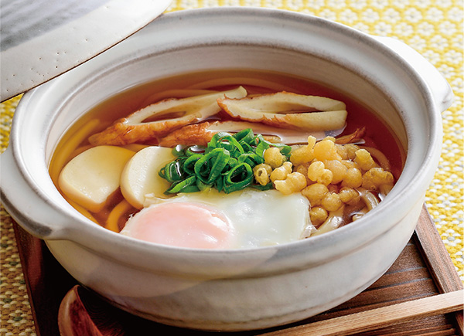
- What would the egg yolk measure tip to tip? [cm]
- Around 4.4 centimetres, longest side.
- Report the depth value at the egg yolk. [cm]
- Its depth is about 33.7 centimetres.
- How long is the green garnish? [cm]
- It's about 5.9 centimetres long.
